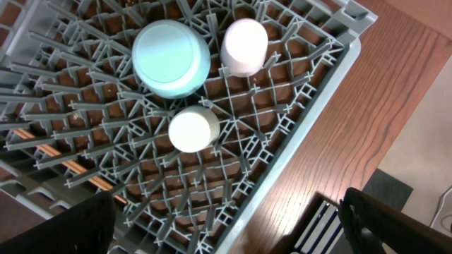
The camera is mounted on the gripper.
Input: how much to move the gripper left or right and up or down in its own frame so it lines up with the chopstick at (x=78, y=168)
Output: 267mm to the left, 172mm down
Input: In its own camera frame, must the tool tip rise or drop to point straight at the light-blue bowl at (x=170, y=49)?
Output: up
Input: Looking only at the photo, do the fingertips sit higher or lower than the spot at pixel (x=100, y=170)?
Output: lower
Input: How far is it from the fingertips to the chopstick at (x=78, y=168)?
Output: 417mm
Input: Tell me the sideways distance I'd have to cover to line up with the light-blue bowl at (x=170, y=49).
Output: 76mm to the left
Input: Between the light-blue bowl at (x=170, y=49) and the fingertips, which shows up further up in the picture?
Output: the light-blue bowl at (x=170, y=49)
